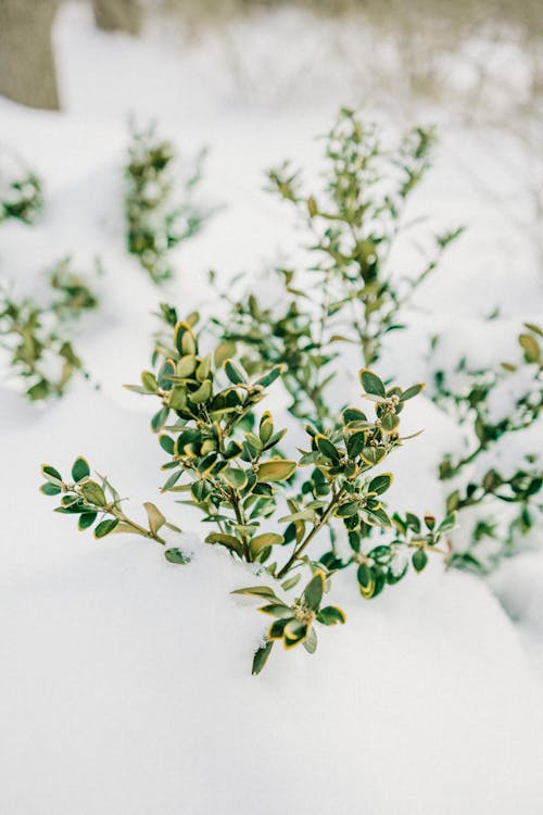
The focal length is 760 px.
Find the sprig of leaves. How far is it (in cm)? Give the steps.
Location: (339, 263)
Endpoints: (291, 409), (415, 128)
Size in pixels = √((415 - 291)² + (409 - 128)²) = 307 px
True size ≈ 17.4 cm
Distance = focal length · true size / size in pixels = 760 · 17.4 / 307 = 43.1 cm
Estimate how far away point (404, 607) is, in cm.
37.7
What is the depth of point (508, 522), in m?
0.52
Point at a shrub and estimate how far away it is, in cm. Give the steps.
Location: (159, 202)
Endpoints: (153, 127), (161, 283)
Size in pixels = √((161 - 153)² + (283 - 127)²) = 156 px
True size ≈ 14.0 cm
Distance = focal length · true size / size in pixels = 760 · 14.0 / 156 = 68.2 cm
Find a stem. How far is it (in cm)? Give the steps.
Location: (311, 535)
Endpoints: (279, 578), (342, 489)
Size in pixels = √((342 - 279)² + (578 - 489)²) = 109 px
True size ≈ 4.6 cm
Distance = focal length · true size / size in pixels = 760 · 4.6 / 109 = 32.1 cm
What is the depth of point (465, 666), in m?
0.36
